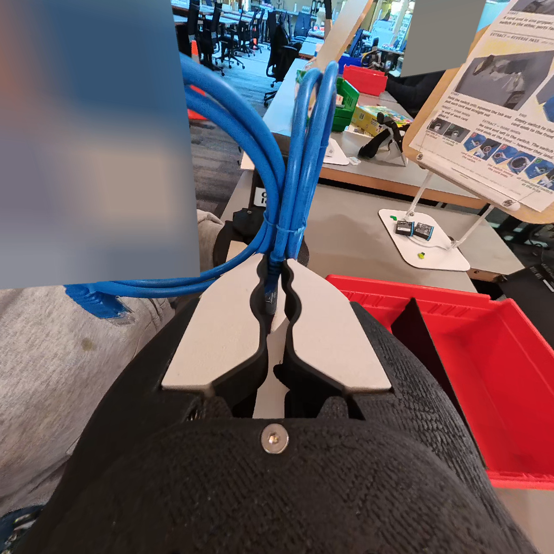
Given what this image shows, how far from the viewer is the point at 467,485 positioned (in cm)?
4.6

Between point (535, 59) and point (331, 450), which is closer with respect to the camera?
point (331, 450)

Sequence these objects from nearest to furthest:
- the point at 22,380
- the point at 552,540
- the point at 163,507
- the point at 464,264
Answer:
1. the point at 163,507
2. the point at 22,380
3. the point at 552,540
4. the point at 464,264

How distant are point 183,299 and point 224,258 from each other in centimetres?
18.2

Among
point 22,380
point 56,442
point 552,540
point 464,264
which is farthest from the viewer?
point 464,264

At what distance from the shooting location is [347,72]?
1.484m

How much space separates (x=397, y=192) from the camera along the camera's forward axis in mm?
709

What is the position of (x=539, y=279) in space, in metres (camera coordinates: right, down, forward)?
(0.560, 0.005, 0.495)

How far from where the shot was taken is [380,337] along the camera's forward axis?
0.260ft

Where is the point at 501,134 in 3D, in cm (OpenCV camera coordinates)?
(40.6, -25.9, 42.2)

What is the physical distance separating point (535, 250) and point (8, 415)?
2.989 meters

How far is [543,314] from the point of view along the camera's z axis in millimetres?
466

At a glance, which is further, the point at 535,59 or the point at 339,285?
the point at 535,59

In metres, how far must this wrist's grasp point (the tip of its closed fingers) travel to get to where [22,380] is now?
0.195

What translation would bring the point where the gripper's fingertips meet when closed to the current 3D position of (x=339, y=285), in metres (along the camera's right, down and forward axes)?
(0.091, 0.020, 0.188)

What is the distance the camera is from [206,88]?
0.274 feet

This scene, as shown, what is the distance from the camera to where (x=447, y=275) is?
0.518 meters

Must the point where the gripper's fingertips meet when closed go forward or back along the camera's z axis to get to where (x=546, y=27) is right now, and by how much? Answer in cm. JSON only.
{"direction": "forward", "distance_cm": 22.6}

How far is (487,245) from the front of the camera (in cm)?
62.2

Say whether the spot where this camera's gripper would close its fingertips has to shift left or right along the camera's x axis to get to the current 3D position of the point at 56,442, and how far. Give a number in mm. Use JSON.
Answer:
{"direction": "left", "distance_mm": 174}

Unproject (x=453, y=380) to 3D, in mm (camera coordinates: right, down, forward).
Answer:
(269, 157, 354)

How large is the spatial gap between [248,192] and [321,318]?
0.589 m

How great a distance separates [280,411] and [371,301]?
202 mm

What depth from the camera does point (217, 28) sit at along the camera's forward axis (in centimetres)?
424.1

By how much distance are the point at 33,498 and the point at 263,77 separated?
615.9 cm

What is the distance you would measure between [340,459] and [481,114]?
64.1cm
